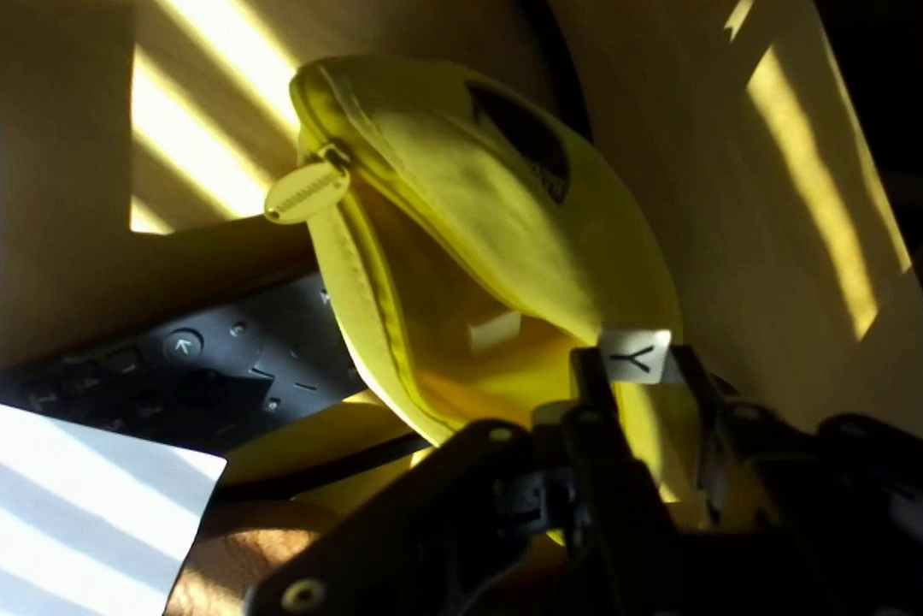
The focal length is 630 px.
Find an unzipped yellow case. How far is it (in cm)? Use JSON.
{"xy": [519, 232], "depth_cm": 16.1}
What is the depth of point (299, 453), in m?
0.217
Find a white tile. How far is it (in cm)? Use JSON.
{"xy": [635, 356], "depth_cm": 16.4}
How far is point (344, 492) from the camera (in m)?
0.228
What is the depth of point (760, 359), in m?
0.303
